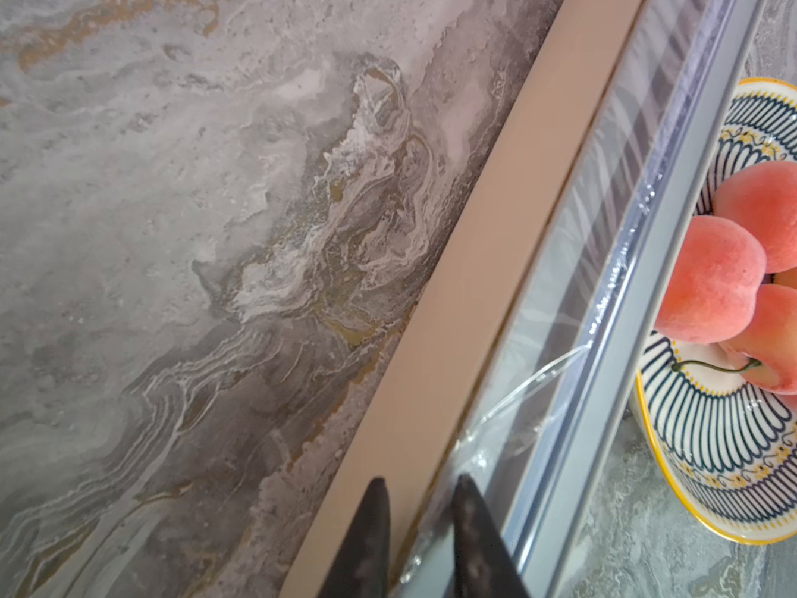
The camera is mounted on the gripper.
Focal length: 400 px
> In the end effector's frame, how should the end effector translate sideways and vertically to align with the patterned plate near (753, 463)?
You'd move 18.2 cm to the right and 10.0 cm down.
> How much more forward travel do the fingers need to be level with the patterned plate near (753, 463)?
Roughly 8.7 cm.
